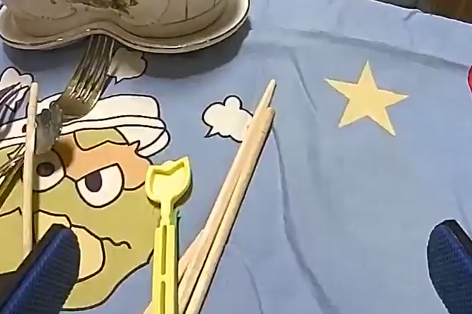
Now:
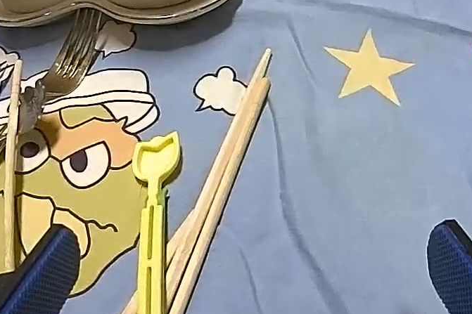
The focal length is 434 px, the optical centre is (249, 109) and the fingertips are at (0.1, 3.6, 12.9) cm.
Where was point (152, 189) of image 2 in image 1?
[164, 209]
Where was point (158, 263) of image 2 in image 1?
[171, 278]
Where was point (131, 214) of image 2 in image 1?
[145, 232]
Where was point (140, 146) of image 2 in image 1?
[152, 169]
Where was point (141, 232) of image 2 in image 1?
[154, 249]
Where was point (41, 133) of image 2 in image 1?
[57, 154]
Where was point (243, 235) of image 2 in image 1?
[248, 253]
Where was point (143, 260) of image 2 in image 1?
[157, 275]
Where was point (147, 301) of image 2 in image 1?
[161, 312]
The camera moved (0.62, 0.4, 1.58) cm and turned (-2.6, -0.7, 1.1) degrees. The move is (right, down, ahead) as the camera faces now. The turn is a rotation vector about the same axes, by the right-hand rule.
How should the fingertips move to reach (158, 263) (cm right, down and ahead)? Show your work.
Match in image 1: (171, 278)
Lens distortion: noticeable, but triangulation still works here
With the camera's turn undone = (171, 278) rotated by (2.6, 0.7, -1.1) degrees = (181, 257)
Disparity in x = 181 − 158 = 23 px
Pixels from centre = 181 − 249 = -68 px
Depth = (focal length × move right − pixels from centre × move ahead) / disparity = (434 × 0.62 − (-68) × 1.58) / 23 = (269.08 − (-107.44)) / 23 = 376.52 / 23 = 16.4 cm
Right of the camera ≈ -3.6 cm
Down from the camera ≈ 6.2 cm
Offset = (right, down, depth) − fingertips = (-3.6, 6.2, 16.4) − (0.1, 3.6, 12.9) = (-3.7, 2.6, 3.5) cm
Would closing now pinch that exact spot? no
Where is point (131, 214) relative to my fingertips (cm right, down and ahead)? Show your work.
Match in image 1: (145, 232)
Lens distortion: small
With the camera's turn undone = (145, 232) rotated by (2.6, 0.7, -1.1) degrees = (154, 213)
Disparity in x = 154 − 131 = 23 px
Pixels from centre = 154 − 249 = -95 px
Depth = (focal length × move right − pixels from centre × move ahead) / disparity = (434 × 0.62 − (-95) × 1.58) / 23 = (269.08 − (-150.1)) / 23 = 419.18 / 23 = 18.2 cm
Right of the camera ≈ -5.2 cm
Down from the camera ≈ 4.6 cm
Offset = (right, down, depth) − fingertips = (-5.2, 4.6, 18.2) − (0.1, 3.6, 12.9) = (-5.3, 1.0, 5.3) cm
Would closing now pinch that exact spot? no
